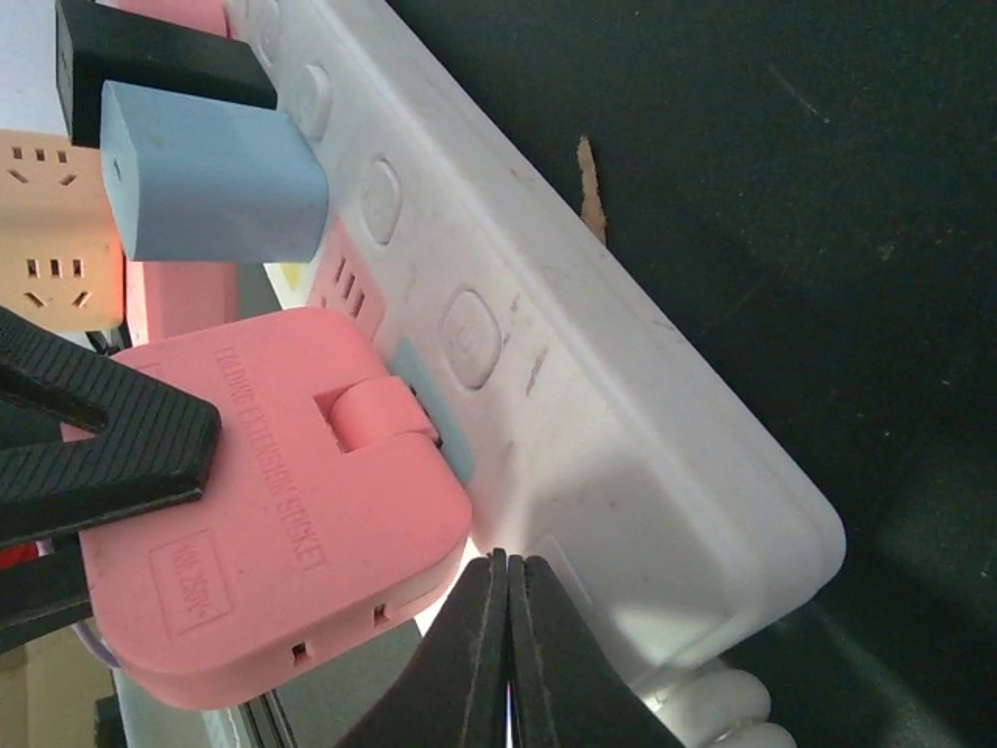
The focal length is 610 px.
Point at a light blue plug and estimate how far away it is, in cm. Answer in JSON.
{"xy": [212, 179], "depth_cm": 13.4}
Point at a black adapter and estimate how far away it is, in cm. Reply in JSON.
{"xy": [105, 42], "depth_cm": 14.2}
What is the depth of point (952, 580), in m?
0.082
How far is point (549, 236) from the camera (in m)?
0.107
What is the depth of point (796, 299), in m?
0.095
